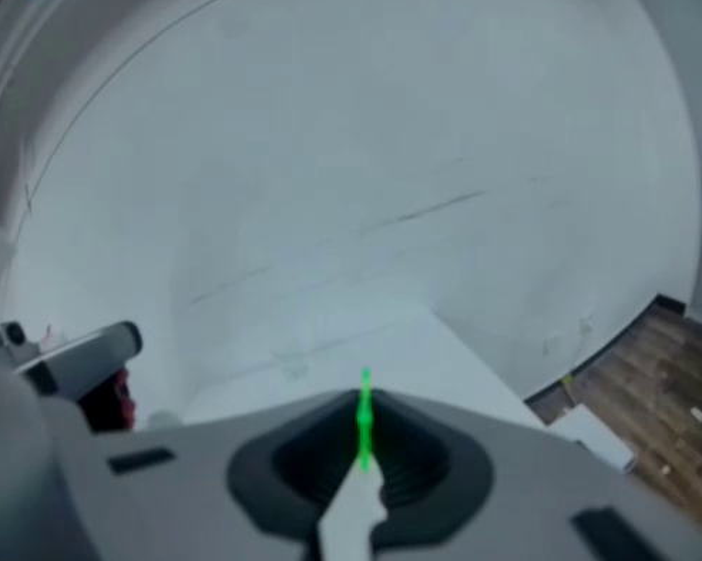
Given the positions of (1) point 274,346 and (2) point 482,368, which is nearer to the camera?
(2) point 482,368

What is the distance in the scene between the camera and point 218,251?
2.021ft

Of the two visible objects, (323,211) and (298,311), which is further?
(298,311)

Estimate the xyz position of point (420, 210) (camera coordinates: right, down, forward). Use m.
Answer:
(0.202, -0.208, 0.595)

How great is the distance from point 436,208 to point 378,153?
233mm

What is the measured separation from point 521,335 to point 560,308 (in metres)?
0.225

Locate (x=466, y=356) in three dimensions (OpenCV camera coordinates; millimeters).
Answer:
(254, 168, 420)

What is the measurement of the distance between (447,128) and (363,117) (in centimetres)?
25.0

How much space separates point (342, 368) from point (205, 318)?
513mm

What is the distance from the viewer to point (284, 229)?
0.605 meters

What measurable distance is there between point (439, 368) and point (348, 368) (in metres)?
0.238

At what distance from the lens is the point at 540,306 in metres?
0.676

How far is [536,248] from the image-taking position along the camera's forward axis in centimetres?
61.9

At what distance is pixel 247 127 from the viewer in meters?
0.521

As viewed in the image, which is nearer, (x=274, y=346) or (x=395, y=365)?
(x=395, y=365)

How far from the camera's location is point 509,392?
0.294 m

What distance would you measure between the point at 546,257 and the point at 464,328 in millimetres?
421

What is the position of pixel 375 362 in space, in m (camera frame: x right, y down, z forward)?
(0.061, 0.211, 0.527)

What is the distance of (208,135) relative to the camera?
1.705 feet

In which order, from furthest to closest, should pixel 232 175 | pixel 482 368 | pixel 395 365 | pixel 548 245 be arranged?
pixel 548 245 → pixel 232 175 → pixel 395 365 → pixel 482 368

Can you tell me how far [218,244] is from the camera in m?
0.610

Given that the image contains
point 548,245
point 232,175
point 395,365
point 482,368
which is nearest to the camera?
point 482,368

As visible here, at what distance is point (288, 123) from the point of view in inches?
20.60
